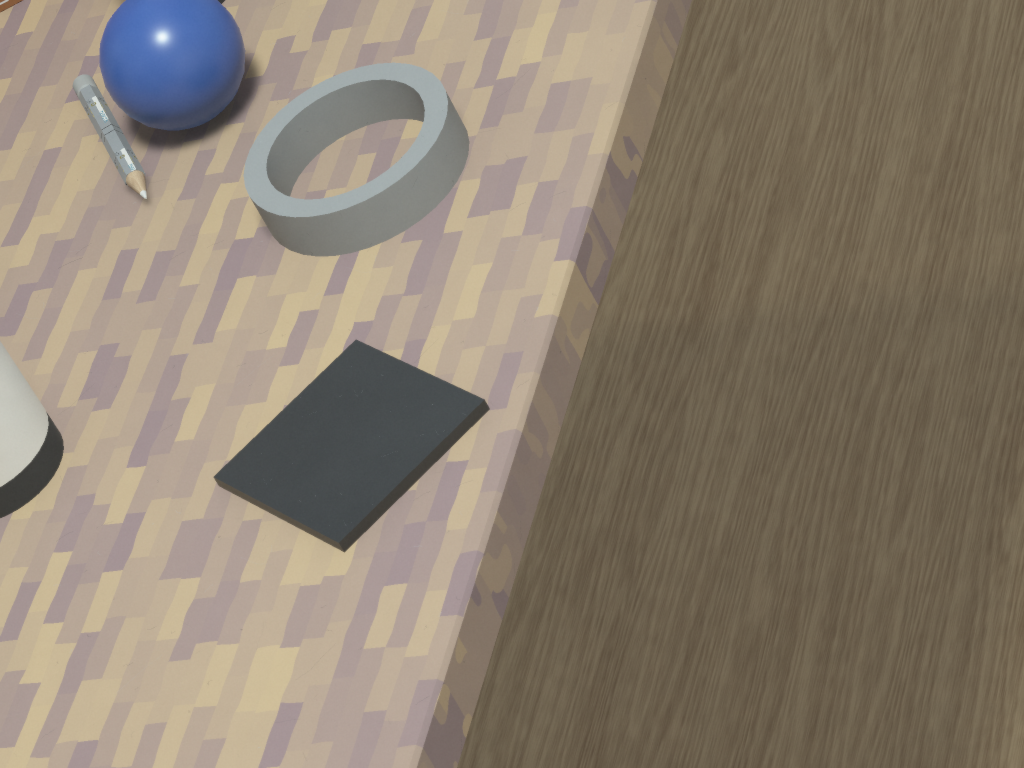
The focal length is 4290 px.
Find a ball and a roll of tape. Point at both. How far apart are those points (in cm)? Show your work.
Ball: pixel (172, 61), depth ≈ 193.1 cm
Roll of tape: pixel (376, 198), depth ≈ 184.3 cm
Difference in the image plane ≈ 11.5 cm
Depth difference = 193.1 − 184.3 = 8.8 cm
Straight-line distance = √(difference in the image plane² + depth difference²) = √(11.5² + 8.8²) = 14.5 cm
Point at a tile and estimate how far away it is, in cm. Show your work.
Position in the image: (351, 444)
Edge pixels: (277, 516), (424, 371)
Size in pixels = √((424 − 277)² + (516 − 371)²) = 206 px
Actual size ≈ 8.8 cm
Depth = focal length × actual size / size in pixels = 4290 × 8.8 / 206 = 183.3 cm
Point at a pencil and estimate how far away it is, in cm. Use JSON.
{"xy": [110, 134], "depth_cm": 198.2}
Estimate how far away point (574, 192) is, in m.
1.829
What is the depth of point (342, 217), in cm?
184.7
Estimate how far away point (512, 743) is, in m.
2.929
